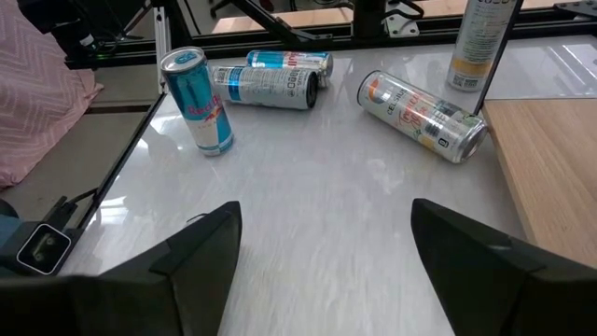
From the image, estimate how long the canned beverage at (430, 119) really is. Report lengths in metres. That's around 0.160 m.
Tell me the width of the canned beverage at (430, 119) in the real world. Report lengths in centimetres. I'd estimate 5.4 cm.
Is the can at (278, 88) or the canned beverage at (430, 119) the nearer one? Closer: the canned beverage
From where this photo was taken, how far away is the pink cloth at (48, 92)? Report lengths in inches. The camera is 73.0 in from the pink cloth at (48, 92).
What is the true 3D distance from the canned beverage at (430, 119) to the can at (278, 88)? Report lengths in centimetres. About 20.6 cm, straight-line.
